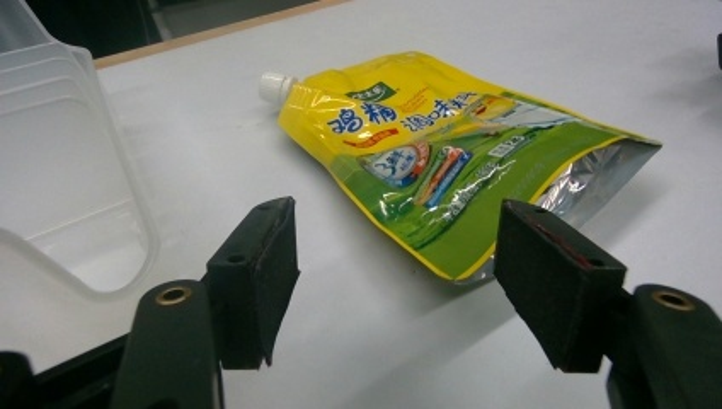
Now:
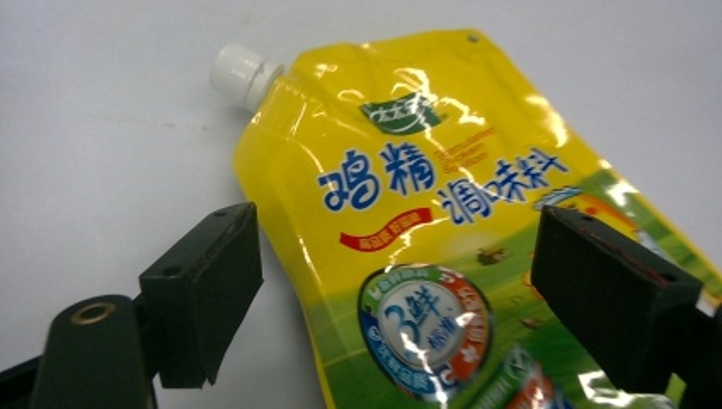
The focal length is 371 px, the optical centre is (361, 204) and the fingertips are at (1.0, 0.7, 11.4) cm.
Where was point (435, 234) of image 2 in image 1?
[400, 137]
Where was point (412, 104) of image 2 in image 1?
[377, 89]
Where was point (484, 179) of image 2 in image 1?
[428, 111]
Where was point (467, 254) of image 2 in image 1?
[420, 137]
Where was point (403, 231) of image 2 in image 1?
[380, 139]
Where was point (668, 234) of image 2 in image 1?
[546, 107]
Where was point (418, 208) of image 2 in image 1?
[388, 129]
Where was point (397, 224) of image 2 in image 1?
[377, 136]
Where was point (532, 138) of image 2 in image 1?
[456, 89]
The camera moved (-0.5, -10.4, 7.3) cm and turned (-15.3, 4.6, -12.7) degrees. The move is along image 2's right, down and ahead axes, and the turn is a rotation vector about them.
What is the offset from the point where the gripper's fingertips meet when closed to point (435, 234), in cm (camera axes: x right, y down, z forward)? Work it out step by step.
In image 1: (400, 137)
Lens distortion: small
Without the rotation = (400, 137) rotated by (15.3, -4.6, 12.7) degrees = (399, 37)
Disparity in y = 37 - 234 = -197 px
Pixels from centre = 37 - 204 = -167 px
Depth = (focal length × move down - pixels from centre × move ahead) / disparity = (371 × (-10.4) - (-167) × 7.3) / (-197) = (-3858.4 - (-1219.1)) / (-197) = -2639.3 / (-197) = 13.4 cm
Right of the camera = (x - centre x) × depth / focal length = (435 - 361) × 13.4 / 371 = 2.7 cm
Down from the camera = (y - centre y) × depth / focal length = (234 - 204) × 13.4 / 371 = 1.1 cm
From the fingertips = (right, down, depth) - fingertips = (2.7, 1.1, 13.4) - (1.0, 0.7, 11.4) = (1.7, 0.4, 2.0) cm
Between the fingers? no
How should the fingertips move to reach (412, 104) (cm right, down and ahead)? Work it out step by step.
In image 1: (377, 89)
Lens distortion: small
Without the rotation = (377, 89) rotated by (15.3, -4.6, 12.7) degrees = (387, -27)
Disparity in y = -27 - 104 = -131 px
Pixels from centre = -27 - 204 = -231 px
Depth = (focal length × move down - pixels from centre × move ahead) / disparity = (371 × (-10.4) - (-231) × 7.3) / (-131) = (-3858.4 - (-1686.3)) / (-131) = -2172.1 / (-131) = 16.6 cm
Right of the camera = (x - centre x) × depth / focal length = (412 - 361) × 16.6 / 371 = 2.3 cm
Down from the camera = (y - centre y) × depth / focal length = (104 - 204) × 16.6 / 371 = -4.5 cm
From the fingertips = (right, down, depth) - fingertips = (2.3, -4.5, 16.6) - (1.0, 0.7, 11.4) = (1.3, -5.2, 5.2) cm
Between the fingers? no
